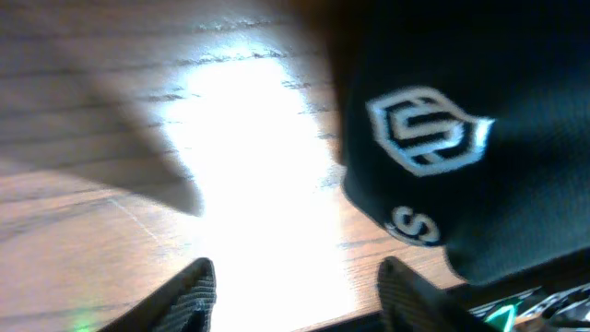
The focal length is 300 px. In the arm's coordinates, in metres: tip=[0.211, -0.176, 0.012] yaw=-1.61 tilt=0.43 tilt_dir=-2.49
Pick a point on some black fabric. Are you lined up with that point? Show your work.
Black fabric: pixel (496, 52)
Going straight down, the gripper lands at: (276, 213)
Offset right in the picture ≈ 0.037 m
Offset up in the picture ≈ 0.069 m
Picture right, in the arm's axes = (cos(yaw), sin(yaw)) = (cos(-1.61), sin(-1.61)) = (-0.039, -0.999)
Picture up, in the arm's axes = (-sin(yaw), cos(yaw)) = (0.999, -0.039)
Move = offset right × picture right + offset up × picture up = 0.037 × (-0.039, -0.999) + 0.069 × (0.999, -0.039) = (0.067, -0.040) m
New position = tip + move = (0.211, -0.176) + (0.067, -0.040) = (0.278, -0.216) m
Length of the move = √(0.067² + (-0.040)²) = 0.078 m
Lined up (within 0.02 m)? 0.078 ≥ 0.02, so no
